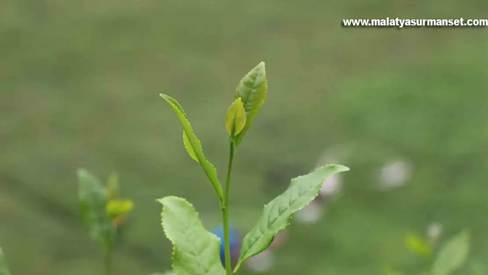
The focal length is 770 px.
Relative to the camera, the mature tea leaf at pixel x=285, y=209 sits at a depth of 9.5 inches.
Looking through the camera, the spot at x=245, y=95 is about 9.7 inches away.
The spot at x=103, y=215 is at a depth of 12.9 inches.
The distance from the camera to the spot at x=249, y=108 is 9.8 inches.
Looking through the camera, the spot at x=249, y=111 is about 9.8 inches away.
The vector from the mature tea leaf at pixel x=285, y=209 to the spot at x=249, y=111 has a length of 1.3 inches.
